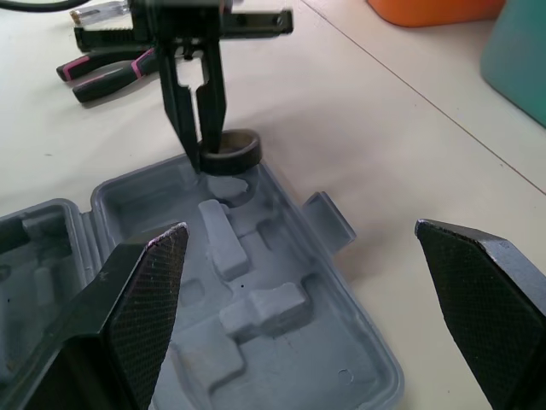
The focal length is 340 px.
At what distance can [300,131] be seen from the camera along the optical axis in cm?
28.1

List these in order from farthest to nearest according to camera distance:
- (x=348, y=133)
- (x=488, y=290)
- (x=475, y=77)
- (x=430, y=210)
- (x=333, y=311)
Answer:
(x=475, y=77), (x=348, y=133), (x=430, y=210), (x=333, y=311), (x=488, y=290)

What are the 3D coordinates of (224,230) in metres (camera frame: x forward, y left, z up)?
(0.218, 0.030, -0.017)

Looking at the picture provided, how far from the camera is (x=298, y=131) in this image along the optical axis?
0.281 meters

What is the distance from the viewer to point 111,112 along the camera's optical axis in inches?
11.90

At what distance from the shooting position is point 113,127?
0.951 feet

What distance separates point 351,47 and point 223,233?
0.257 m

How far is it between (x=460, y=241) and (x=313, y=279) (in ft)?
0.427

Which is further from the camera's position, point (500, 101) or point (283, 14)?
point (500, 101)

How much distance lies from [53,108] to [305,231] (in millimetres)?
261

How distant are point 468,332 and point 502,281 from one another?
0.061ft

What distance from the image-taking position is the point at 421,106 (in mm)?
301

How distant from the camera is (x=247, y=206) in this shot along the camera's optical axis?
0.234m

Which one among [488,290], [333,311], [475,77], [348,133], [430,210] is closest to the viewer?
[488,290]

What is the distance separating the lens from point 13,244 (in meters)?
0.221

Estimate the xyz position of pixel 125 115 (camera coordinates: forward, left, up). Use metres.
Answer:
(0.299, 0.129, 0.078)

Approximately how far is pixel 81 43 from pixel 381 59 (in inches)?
10.80

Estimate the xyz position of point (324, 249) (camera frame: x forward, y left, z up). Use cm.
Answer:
(20.2, -3.2, -2.8)

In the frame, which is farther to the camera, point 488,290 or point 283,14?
point 283,14

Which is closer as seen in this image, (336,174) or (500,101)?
(336,174)

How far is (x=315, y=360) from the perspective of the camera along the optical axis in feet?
0.591

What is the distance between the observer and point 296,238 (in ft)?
0.705

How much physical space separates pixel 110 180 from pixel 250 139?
0.100 m
